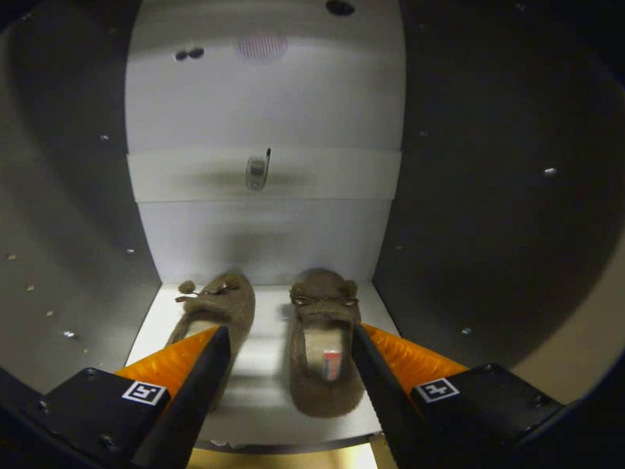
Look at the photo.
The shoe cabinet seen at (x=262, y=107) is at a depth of 25.5 centimetres.
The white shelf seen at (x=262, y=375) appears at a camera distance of 23.6 centimetres.
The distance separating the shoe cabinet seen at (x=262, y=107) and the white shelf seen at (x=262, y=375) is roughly 34.0 centimetres.
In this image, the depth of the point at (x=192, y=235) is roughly 33.2 centimetres.
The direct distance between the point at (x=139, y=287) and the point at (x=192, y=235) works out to 11.7 centimetres.
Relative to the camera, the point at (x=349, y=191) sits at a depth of 32.2 centimetres.
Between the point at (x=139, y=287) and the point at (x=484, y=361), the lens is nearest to the point at (x=484, y=361).
